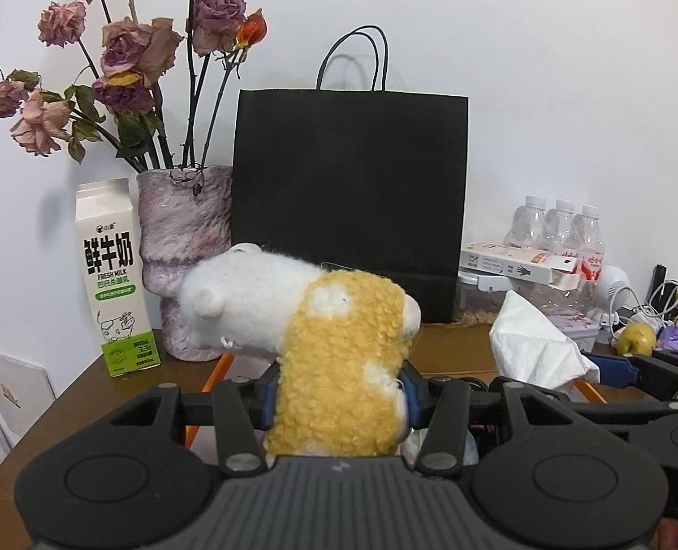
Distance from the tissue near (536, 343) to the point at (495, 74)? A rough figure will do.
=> about 426 mm
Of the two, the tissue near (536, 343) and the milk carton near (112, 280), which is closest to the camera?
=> the tissue
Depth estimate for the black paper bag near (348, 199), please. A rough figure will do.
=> about 342 mm
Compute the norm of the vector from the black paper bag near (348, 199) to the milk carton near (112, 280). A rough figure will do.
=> about 279 mm
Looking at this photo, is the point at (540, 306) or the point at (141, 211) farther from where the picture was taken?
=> the point at (540, 306)
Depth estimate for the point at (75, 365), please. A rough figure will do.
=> about 526 mm
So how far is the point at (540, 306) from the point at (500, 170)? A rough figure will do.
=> about 211 mm
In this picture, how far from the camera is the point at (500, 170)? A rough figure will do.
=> about 437 mm
